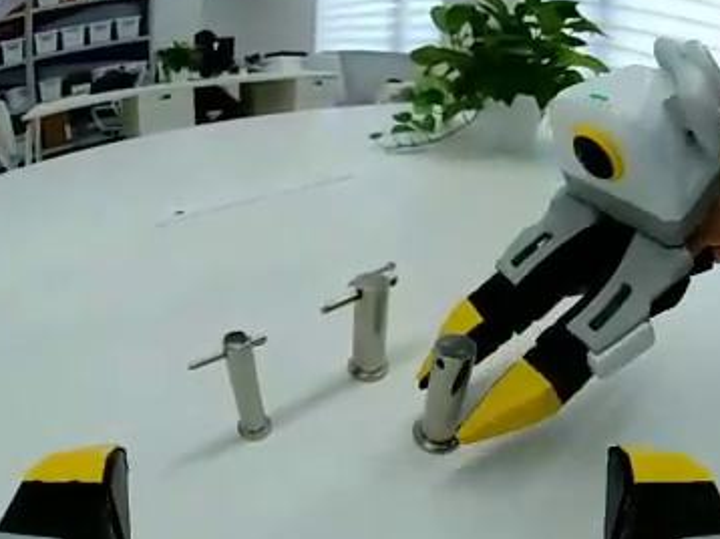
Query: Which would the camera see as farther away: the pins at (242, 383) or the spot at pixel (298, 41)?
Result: spot at pixel (298, 41)
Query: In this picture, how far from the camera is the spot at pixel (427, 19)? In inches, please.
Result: 115.5
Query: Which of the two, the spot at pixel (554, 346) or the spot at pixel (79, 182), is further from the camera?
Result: spot at pixel (79, 182)
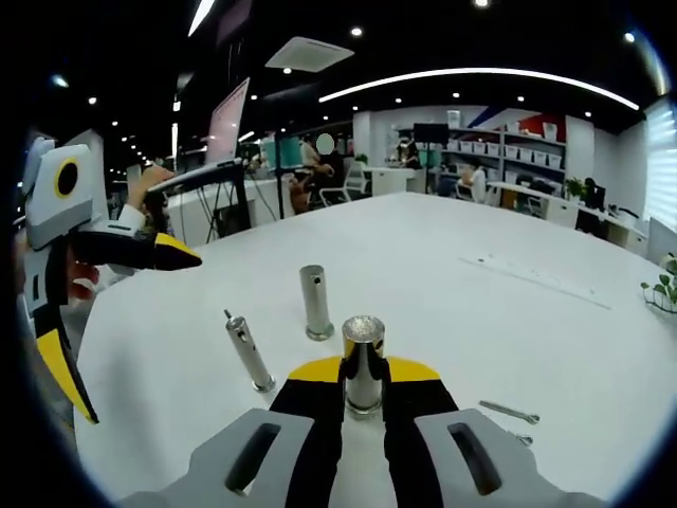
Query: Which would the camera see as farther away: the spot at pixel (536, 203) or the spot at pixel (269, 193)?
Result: spot at pixel (536, 203)
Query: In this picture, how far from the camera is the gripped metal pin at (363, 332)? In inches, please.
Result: 3.9
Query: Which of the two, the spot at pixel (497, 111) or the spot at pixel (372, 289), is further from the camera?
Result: spot at pixel (497, 111)
